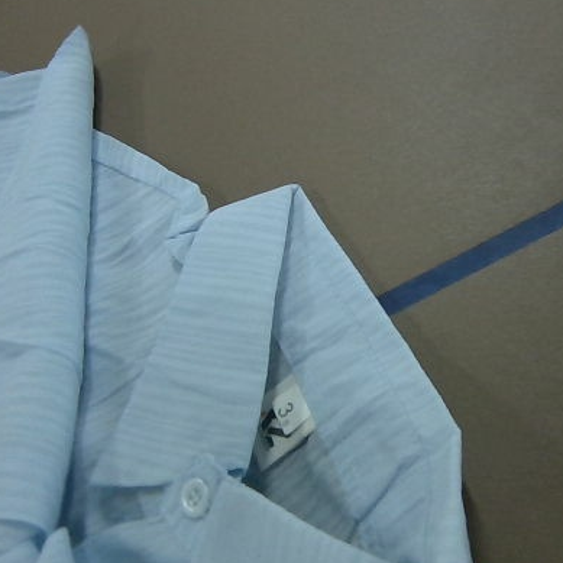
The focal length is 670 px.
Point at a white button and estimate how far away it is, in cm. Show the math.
Pixel: (194, 494)
Edges: (195, 478), (195, 517)
Size in the image = 517 - 478 = 39 px
Real size ≈ 1.2 cm
Distance from the camera = focal length · real size / size in the image = 670 · 1.2 / 39 = 20.6 cm
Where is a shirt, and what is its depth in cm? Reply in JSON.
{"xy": [120, 339], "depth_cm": 27.6}
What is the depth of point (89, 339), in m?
0.28
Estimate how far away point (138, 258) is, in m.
0.29
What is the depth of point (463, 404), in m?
0.23
